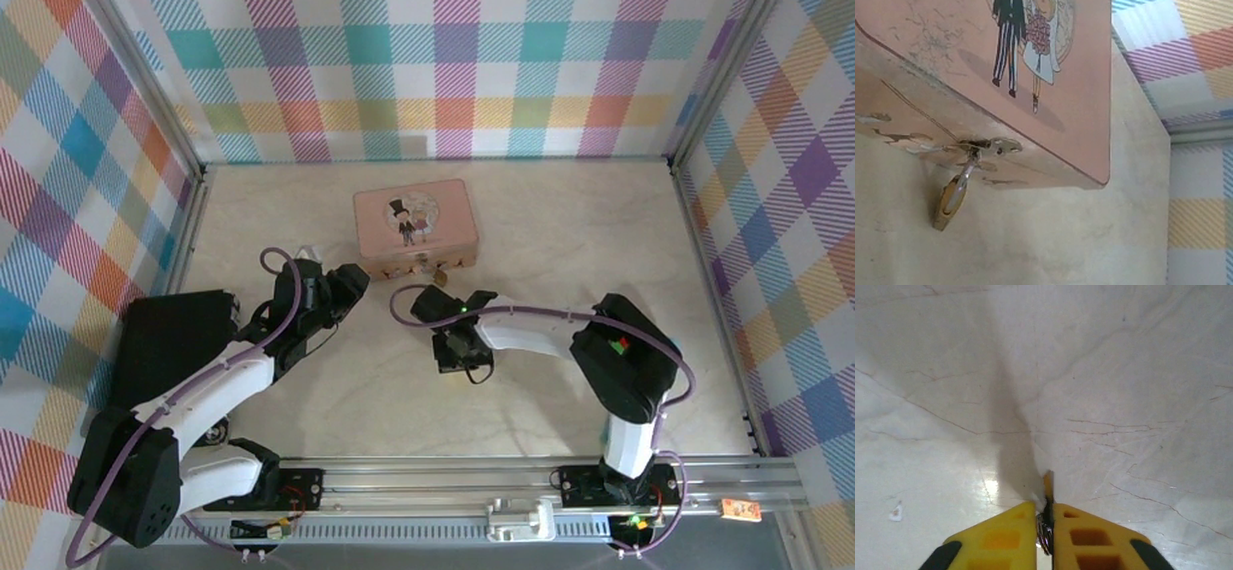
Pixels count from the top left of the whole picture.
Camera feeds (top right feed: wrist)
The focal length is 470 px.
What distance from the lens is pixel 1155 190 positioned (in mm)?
766

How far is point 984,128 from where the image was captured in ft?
0.747

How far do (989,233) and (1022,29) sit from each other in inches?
6.56

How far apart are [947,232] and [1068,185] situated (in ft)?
0.295

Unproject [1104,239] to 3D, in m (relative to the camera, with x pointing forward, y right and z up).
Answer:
(0.562, 0.067, -0.111)

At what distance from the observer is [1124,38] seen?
0.708 metres

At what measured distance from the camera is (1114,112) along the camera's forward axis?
0.635 metres

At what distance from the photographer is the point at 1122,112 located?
2.183 feet

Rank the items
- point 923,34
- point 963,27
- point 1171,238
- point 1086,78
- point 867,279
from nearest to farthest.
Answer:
point 923,34, point 963,27, point 867,279, point 1086,78, point 1171,238

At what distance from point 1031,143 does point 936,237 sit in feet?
0.332

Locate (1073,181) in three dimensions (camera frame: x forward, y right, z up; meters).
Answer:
(0.324, 0.018, -0.026)

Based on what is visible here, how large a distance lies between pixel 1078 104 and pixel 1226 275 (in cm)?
60.3

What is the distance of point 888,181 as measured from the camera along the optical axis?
0.268 meters

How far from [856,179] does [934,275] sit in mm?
89

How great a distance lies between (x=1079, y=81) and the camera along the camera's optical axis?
0.316 metres

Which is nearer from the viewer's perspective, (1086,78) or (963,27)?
(963,27)

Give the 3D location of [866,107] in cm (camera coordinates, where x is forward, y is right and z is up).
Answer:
(21.0, -8.3, 1.7)

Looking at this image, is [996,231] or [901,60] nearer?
[901,60]

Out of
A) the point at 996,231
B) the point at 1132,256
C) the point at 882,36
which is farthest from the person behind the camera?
the point at 1132,256

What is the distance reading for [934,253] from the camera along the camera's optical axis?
300 mm

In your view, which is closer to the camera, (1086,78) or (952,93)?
(952,93)

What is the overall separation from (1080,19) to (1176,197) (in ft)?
2.058

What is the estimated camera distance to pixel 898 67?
170 millimetres
